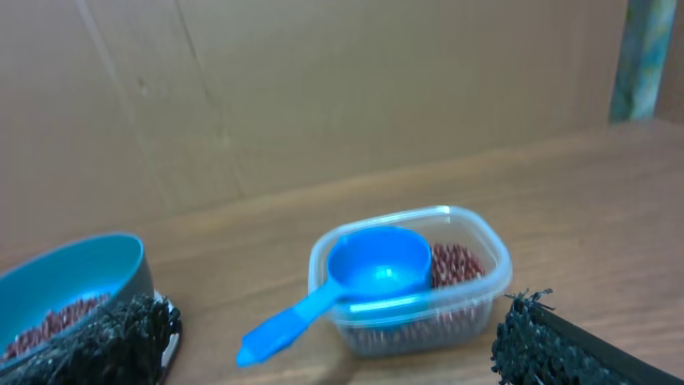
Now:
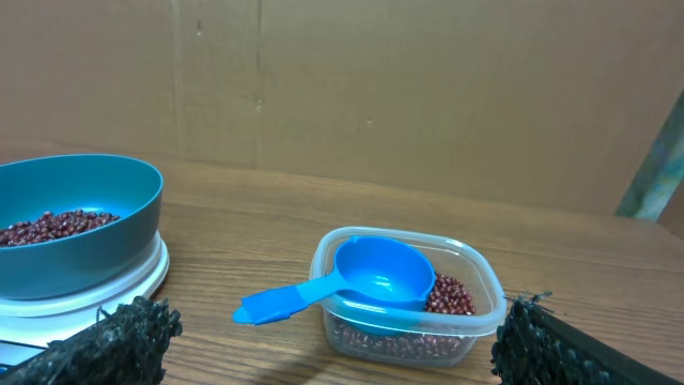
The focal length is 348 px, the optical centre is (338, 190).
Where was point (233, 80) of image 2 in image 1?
[192, 123]
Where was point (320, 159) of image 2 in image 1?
[302, 169]
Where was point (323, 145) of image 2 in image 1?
[300, 155]
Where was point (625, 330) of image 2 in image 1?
[647, 238]
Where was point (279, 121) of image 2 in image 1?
[250, 146]
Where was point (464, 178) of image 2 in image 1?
[446, 138]
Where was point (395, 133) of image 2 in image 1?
[364, 119]
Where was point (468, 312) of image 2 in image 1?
[477, 274]
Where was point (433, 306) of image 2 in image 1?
[442, 279]
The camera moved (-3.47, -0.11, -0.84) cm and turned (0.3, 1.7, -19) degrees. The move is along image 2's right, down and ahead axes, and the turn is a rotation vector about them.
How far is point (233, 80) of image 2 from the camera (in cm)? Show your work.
Same point in image 1: (192, 123)
Lens distortion: small
With the camera's turn undone = (192, 123) rotated by (-0.3, -1.7, 19) degrees = (210, 78)
Parallax in x = 210 - 233 = -23 px
Pixels from centre = 210 - 338 = -128 px
Depth = (focal length * move right - pixels from centre * move ahead) / parallax = (348 * (-3.47) - (-128) * (-0.84)) / (-23) = (-1207.56 - 107.52) / (-23) = -1315.08 / (-23) = 57.2 cm
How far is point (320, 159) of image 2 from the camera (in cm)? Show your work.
Same point in image 1: (302, 169)
Lens distortion: small
With the camera's turn undone = (302, 169) rotated by (-0.3, -1.7, 19) degrees = (300, 158)
Parallax in x = 300 - 320 = -20 px
Pixels from centre = 300 - 338 = -38 px
Depth = (focal length * move right - pixels from centre * move ahead) / parallax = (348 * (-3.47) - (-38) * (-0.84)) / (-20) = (-1207.56 - 31.92) / (-20) = -1239.48 / (-20) = 62.0 cm
